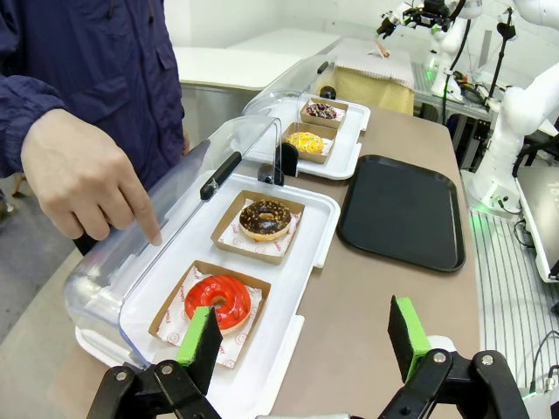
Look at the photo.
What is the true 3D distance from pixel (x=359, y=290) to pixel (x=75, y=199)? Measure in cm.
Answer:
42.8 centimeters.
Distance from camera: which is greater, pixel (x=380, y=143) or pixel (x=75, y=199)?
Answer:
Pixel (x=380, y=143).
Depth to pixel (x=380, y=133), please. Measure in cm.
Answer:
92.7 centimeters.
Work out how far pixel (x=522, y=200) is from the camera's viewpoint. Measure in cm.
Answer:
84.4 centimeters.
